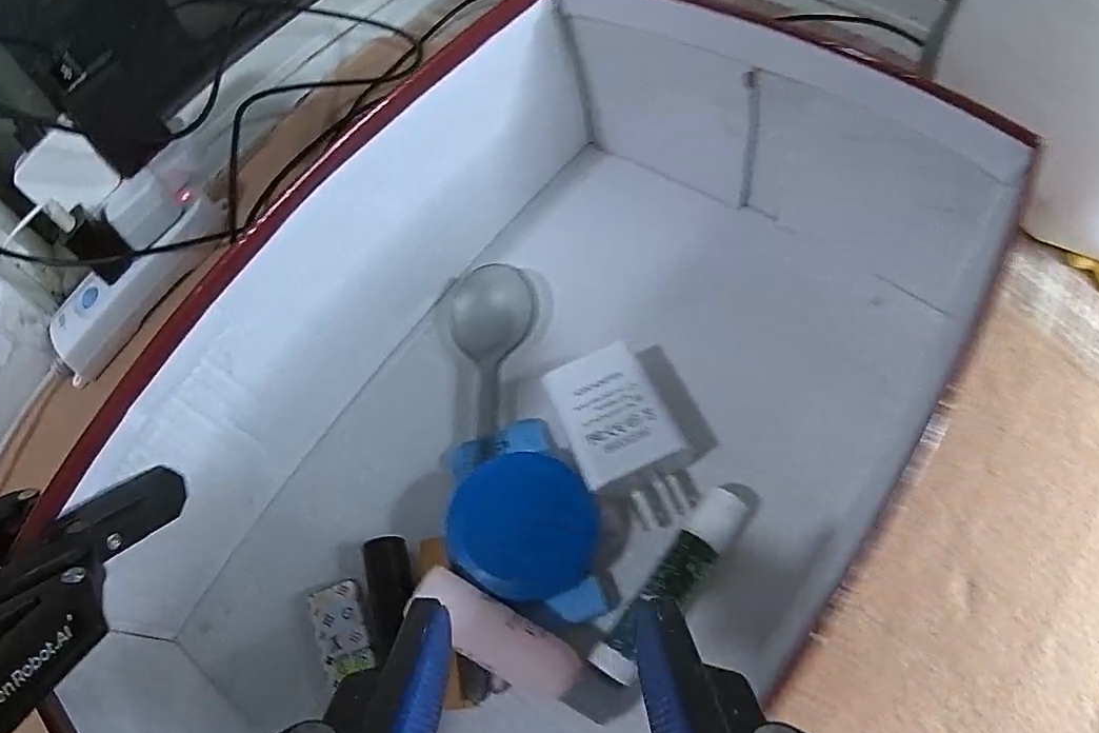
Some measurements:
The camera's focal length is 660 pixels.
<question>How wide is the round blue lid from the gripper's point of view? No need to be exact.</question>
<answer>5 cm.</answer>
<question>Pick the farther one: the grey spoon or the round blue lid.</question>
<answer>The grey spoon.</answer>
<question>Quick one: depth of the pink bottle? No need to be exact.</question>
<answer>19 cm.</answer>
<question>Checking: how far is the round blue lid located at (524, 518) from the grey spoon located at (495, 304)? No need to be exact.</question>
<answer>9 cm.</answer>
